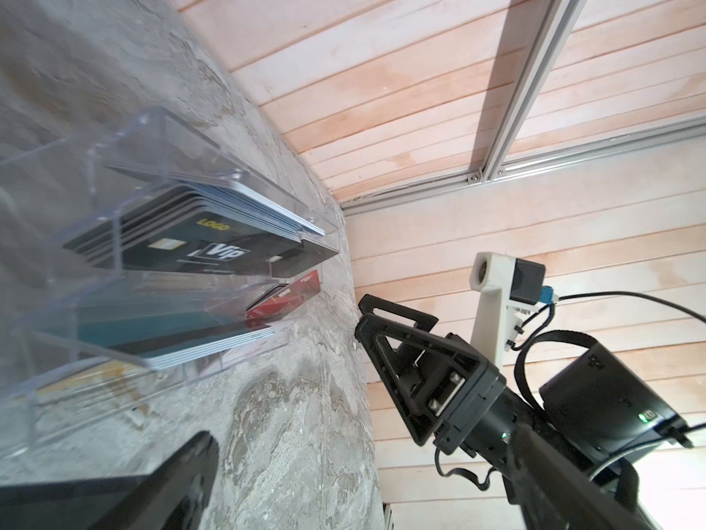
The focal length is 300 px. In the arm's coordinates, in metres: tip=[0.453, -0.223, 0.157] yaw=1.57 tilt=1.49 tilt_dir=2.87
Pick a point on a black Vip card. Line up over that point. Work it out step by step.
Black Vip card: at (220, 252)
Spot straight below the gripper: (28, 487)
Offset right in the picture ≈ -0.026 m (as if seen from straight overhead; perspective puts the point's pixel right of the landing spot)
Offset up in the picture ≈ 0.081 m
Picture right, in the arm's axes = (cos(yaw), sin(yaw)) = (cos(1.57), sin(1.57)) = (0.001, 1.000)
Picture up, in the arm's axes = (-sin(yaw), cos(yaw)) = (-1.000, 0.001)
Move = offset right * picture right + offset up * picture up = -0.026 * (0.001, 1.000) + 0.081 * (-1.000, 0.001) = (-0.081, -0.026) m
New position = tip + move = (0.453, -0.223) + (-0.081, -0.026) = (0.372, -0.249) m
Distance to move = sqrt((-0.081)^2 + (-0.026)^2) = 0.085 m
Lined up already (within 0.02 m)? 0.085 >= 0.02, so no
